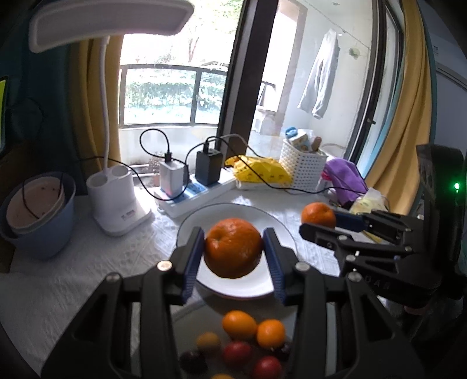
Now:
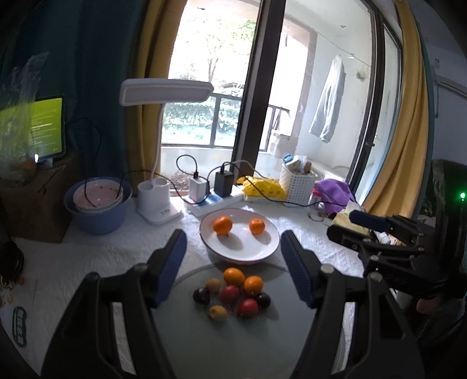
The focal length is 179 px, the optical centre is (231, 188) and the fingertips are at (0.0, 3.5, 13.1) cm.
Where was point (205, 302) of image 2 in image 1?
[201, 371]
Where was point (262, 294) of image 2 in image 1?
[284, 346]
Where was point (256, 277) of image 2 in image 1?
[273, 323]
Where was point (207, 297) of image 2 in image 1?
[203, 363]
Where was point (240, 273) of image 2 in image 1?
[248, 318]
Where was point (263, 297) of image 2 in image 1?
[285, 349]
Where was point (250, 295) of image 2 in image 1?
[268, 351]
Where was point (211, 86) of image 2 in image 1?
[189, 11]
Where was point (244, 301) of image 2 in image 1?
[261, 360]
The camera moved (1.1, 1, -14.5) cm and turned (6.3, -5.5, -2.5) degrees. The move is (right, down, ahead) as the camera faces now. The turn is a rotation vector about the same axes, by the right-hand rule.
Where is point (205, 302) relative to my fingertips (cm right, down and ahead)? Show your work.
Match in image 1: (201, 371)
Lens distortion: too large to triangulate
Depth by eye: about 22.6 cm
Right of the camera: about -3.9 cm
Down from the camera: about 17.2 cm
Offset = (right, down, depth) - fingertips = (-3.9, 17.2, 22.6) - (0.0, 3.5, 13.1) = (-3.9, 13.7, 9.5) cm
Between the fingers? no
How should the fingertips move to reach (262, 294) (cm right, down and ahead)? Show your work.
Match in image 1: (284, 346)
Lens distortion: too large to triangulate
Depth by eye: about 24.4 cm
Right of the camera: about 4.9 cm
Down from the camera: about 16.8 cm
Offset = (right, down, depth) - fingertips = (4.9, 16.8, 24.4) - (0.0, 3.5, 13.1) = (4.9, 13.3, 11.3) cm
Between the fingers? no
